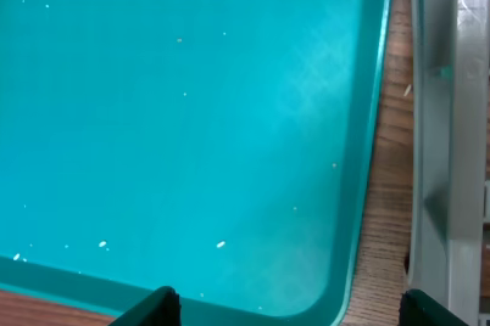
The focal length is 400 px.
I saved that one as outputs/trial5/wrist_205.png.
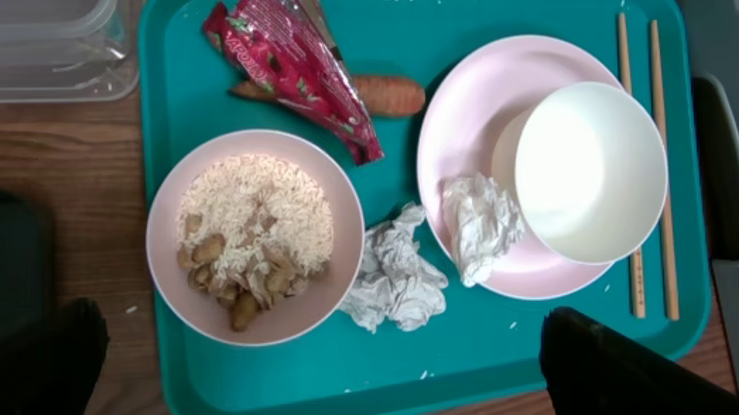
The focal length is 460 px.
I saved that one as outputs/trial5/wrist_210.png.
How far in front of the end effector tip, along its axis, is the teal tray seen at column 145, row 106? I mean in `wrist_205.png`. 6.2 inches.
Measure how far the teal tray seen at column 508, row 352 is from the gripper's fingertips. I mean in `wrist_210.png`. 11.6 inches in a straight line.
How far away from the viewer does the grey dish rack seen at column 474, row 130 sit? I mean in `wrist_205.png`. It's roughly 4.2 inches from the lens.
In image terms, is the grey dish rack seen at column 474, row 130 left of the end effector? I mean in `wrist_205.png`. Nope.
